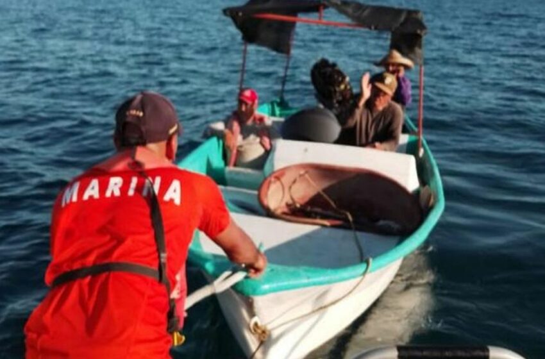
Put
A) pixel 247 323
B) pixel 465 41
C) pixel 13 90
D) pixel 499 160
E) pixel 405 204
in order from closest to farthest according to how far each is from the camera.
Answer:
pixel 247 323, pixel 405 204, pixel 499 160, pixel 13 90, pixel 465 41

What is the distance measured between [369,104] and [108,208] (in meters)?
5.39

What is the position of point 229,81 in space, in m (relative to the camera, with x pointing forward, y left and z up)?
(18.34, 1.23, 2.79)

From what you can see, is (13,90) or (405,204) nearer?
(405,204)

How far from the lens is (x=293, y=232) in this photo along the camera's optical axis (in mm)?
6402

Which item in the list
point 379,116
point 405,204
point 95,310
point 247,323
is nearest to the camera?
point 95,310

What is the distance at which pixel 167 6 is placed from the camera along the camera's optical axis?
3425cm

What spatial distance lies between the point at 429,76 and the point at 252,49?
742 centimetres

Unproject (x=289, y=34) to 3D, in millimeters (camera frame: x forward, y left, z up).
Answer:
(10898, -286, 2436)

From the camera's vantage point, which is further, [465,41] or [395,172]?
[465,41]

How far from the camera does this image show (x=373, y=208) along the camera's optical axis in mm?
6871

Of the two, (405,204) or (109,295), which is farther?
(405,204)

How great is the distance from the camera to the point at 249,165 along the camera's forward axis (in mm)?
8422

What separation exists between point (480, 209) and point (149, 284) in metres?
7.40

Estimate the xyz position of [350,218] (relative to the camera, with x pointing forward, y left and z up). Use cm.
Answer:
(643, -77, -39)

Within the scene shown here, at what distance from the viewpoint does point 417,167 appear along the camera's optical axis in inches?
341

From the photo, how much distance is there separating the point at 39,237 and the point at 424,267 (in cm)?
497

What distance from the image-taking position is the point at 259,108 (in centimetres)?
1152

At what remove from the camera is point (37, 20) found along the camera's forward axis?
26.7 metres

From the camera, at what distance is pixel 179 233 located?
11.1 feet

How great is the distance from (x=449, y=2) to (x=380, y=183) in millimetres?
31958

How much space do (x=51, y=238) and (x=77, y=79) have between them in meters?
15.3

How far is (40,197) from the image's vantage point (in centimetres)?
985
